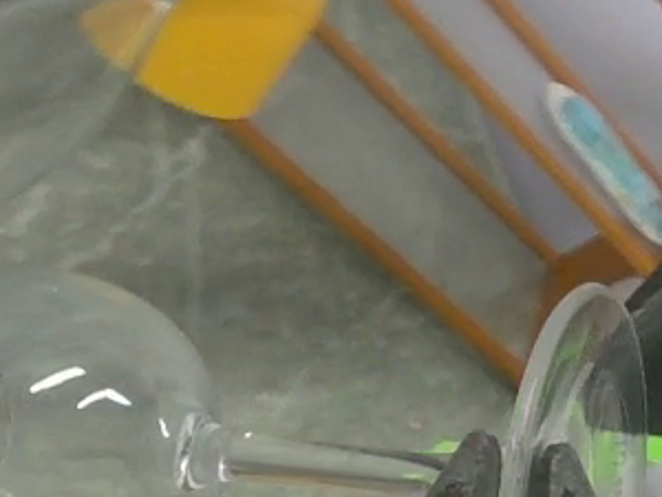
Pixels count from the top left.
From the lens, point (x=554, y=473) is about 11.4 cm away.
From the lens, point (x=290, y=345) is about 66.0 cm away.
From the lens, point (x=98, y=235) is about 60.6 cm away.
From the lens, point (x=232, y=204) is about 69.2 cm away.
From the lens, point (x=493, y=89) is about 68.9 cm away.
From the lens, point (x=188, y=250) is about 64.6 cm away.
